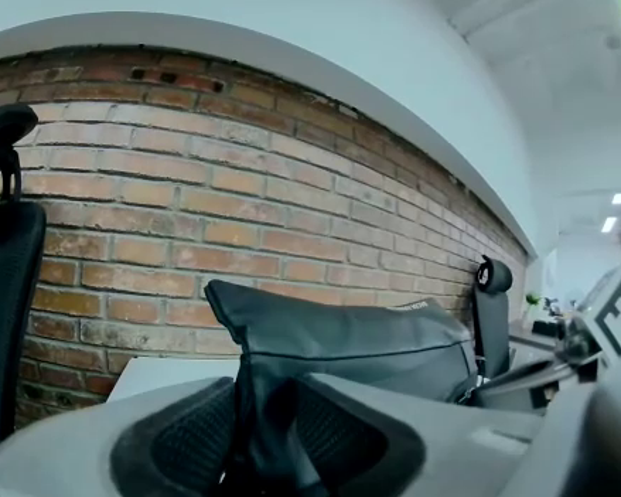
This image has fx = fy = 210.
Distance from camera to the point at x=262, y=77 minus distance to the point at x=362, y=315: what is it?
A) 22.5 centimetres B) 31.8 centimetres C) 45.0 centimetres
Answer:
B
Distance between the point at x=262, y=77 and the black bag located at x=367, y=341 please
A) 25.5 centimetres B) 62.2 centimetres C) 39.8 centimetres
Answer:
B
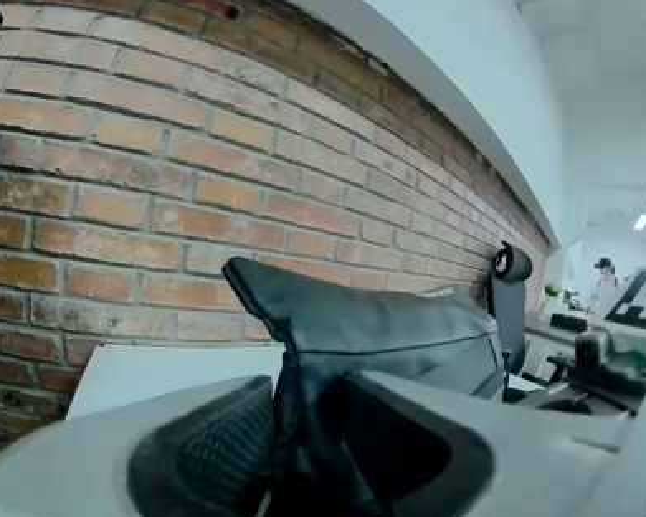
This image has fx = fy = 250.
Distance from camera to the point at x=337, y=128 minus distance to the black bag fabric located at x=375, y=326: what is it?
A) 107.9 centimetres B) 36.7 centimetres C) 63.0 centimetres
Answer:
B
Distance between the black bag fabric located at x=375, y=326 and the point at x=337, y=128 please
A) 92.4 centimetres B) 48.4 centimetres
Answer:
B
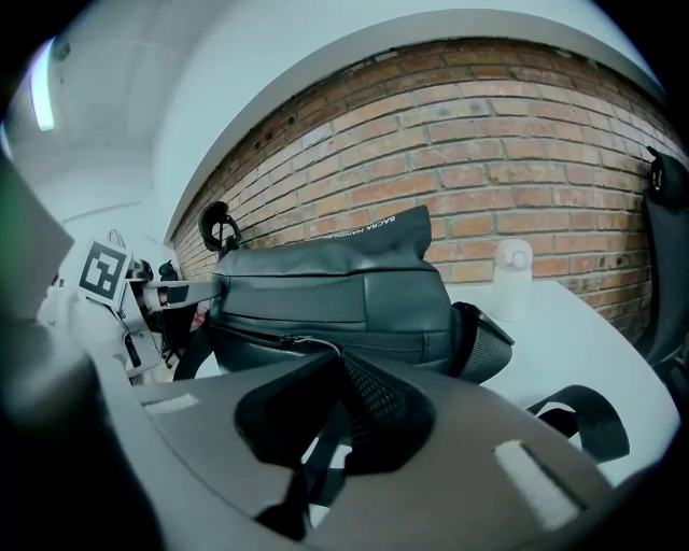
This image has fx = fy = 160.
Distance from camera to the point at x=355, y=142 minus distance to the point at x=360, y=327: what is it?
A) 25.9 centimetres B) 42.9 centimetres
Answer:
A
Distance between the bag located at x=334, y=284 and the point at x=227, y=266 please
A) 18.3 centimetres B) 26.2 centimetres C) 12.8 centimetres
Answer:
A
